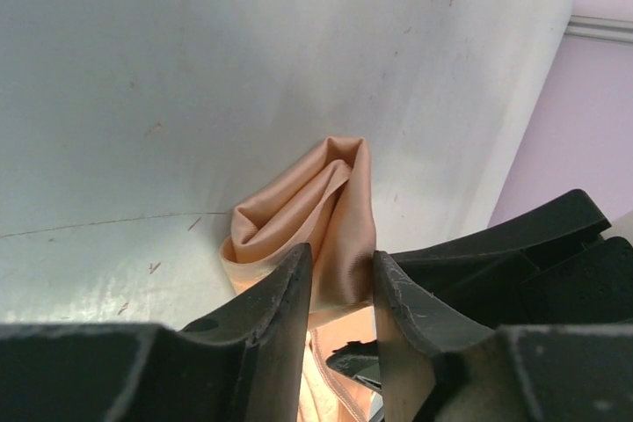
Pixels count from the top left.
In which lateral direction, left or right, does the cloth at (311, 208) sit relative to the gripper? Easy: left.
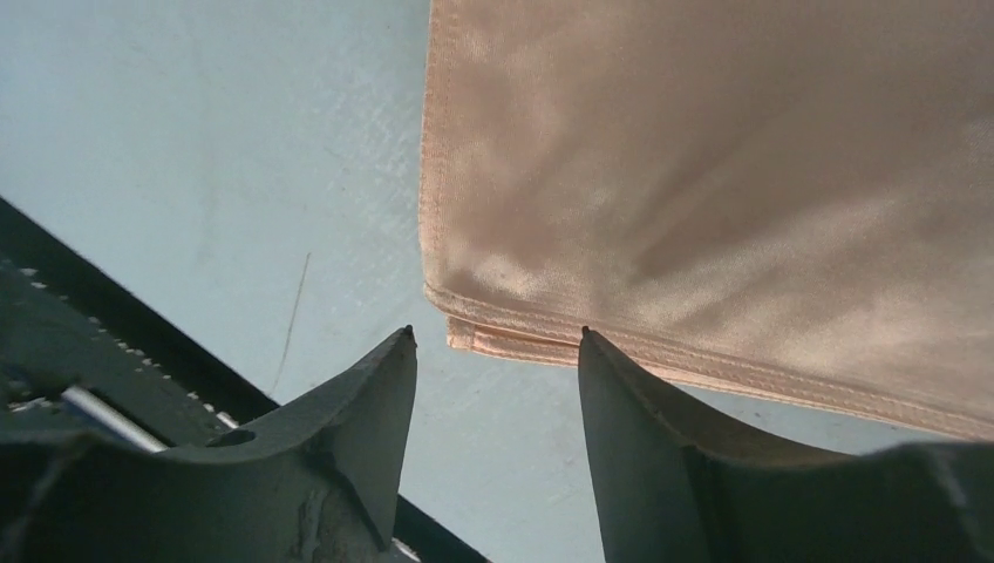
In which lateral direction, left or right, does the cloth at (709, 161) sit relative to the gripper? Easy: right.
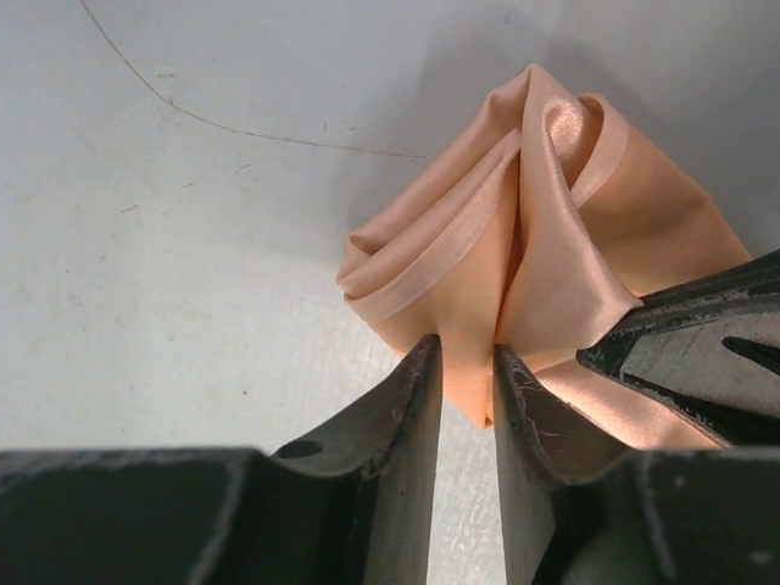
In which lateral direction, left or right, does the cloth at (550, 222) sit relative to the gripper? Easy: right.
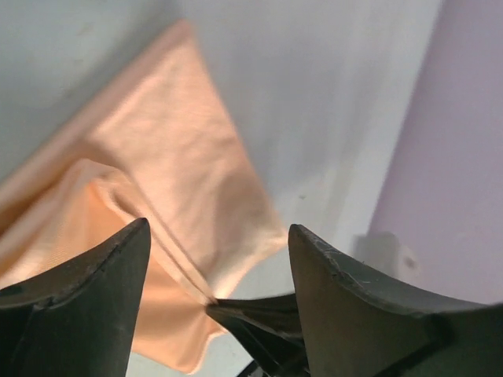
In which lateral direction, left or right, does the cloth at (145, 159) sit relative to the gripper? Easy: left.
